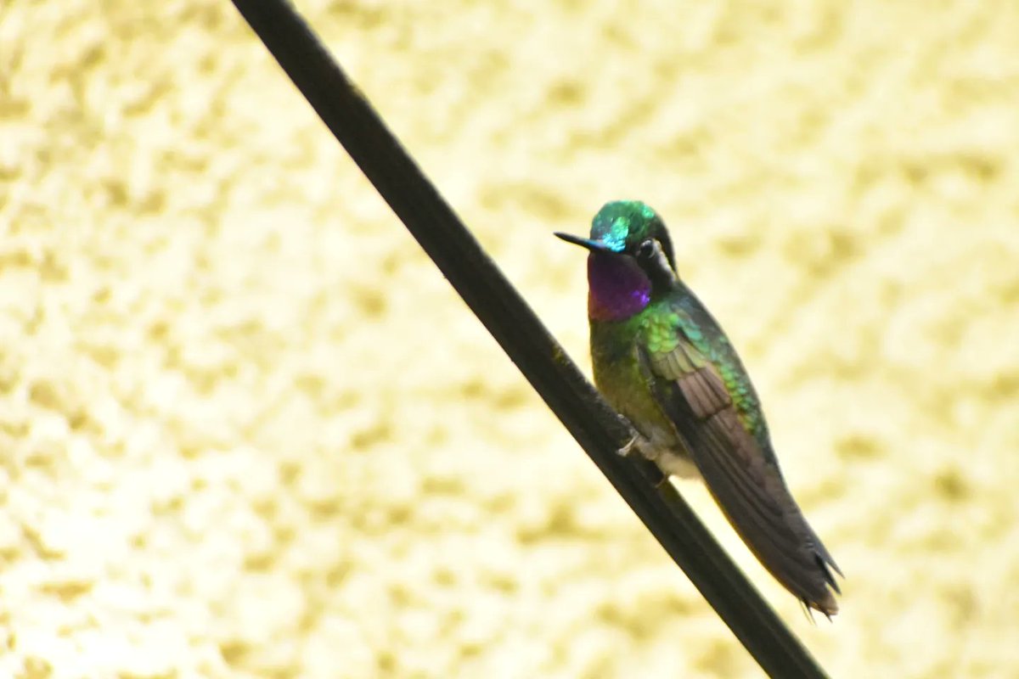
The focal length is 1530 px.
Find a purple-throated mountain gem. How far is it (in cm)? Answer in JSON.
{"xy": [693, 393], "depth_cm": 28.6}
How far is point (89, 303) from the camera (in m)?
0.374
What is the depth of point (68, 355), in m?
0.369
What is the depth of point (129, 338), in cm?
37.5
